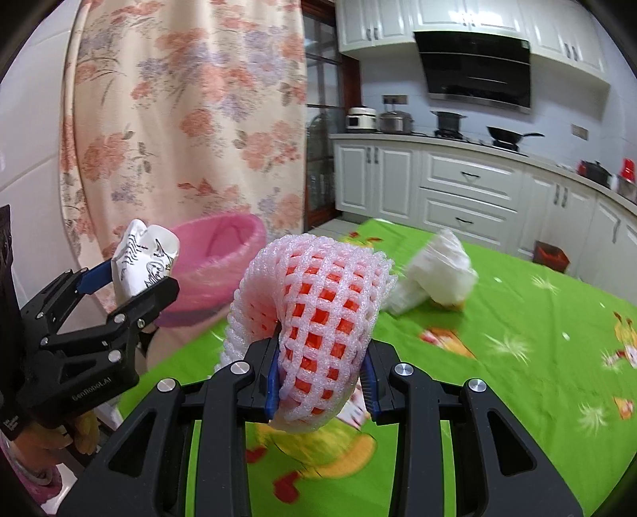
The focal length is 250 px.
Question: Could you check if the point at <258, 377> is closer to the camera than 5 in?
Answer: yes

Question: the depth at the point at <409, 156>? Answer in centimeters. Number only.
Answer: 154.8

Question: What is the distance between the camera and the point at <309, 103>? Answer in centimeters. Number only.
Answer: 183.6

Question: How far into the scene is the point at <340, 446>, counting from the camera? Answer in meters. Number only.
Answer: 0.163

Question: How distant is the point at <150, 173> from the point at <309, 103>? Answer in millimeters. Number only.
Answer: 1885

